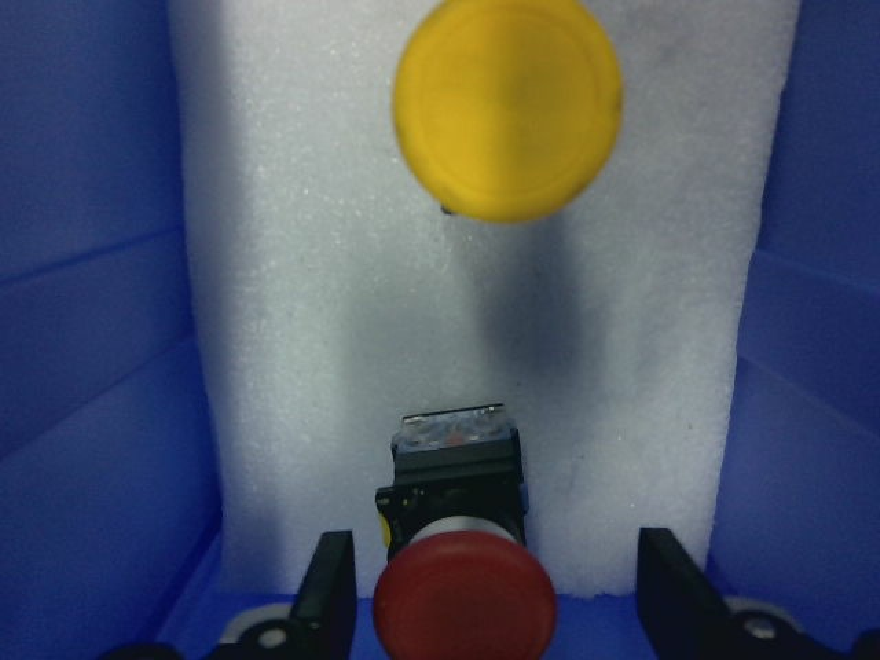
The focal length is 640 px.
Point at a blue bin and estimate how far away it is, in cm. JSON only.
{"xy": [112, 530], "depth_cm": 17.4}
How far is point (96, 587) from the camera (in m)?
0.168
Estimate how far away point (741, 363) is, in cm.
19.8
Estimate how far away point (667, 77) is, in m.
0.178
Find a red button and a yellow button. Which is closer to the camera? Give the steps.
Red button: pixel (462, 594), depth ~ 14.4 cm
Yellow button: pixel (509, 88), depth ~ 10.2 cm
Depths: 10.2 < 14.4
Closer to the camera: yellow button
